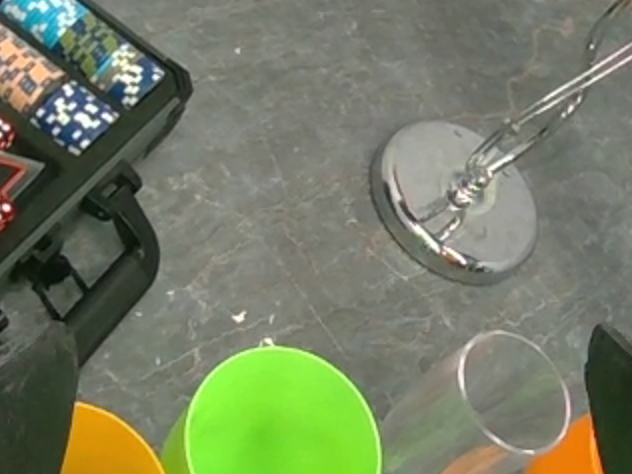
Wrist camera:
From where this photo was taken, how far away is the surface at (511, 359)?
36.6 centimetres.
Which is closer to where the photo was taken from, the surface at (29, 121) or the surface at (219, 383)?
The surface at (219, 383).
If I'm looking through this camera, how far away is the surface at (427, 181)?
66.6 centimetres.
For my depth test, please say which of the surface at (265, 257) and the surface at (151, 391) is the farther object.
The surface at (265, 257).
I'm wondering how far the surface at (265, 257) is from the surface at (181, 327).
8.3 centimetres.
